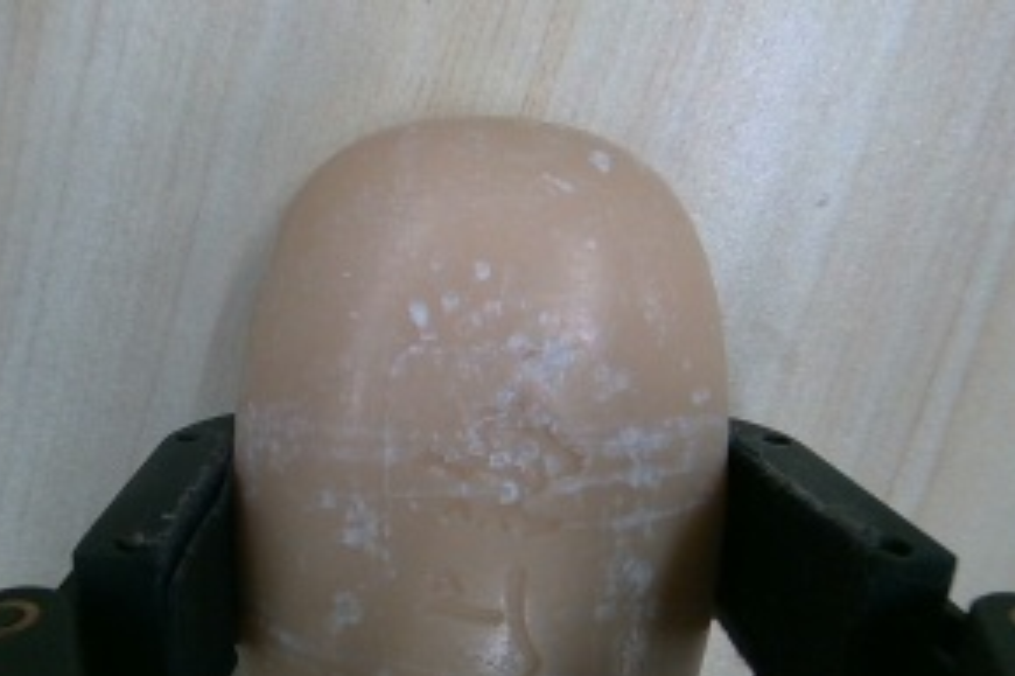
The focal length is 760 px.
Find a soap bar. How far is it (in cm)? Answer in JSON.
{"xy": [481, 411], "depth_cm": 7.1}
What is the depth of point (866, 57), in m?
0.099
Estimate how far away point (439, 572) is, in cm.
7.2
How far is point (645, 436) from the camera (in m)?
0.074
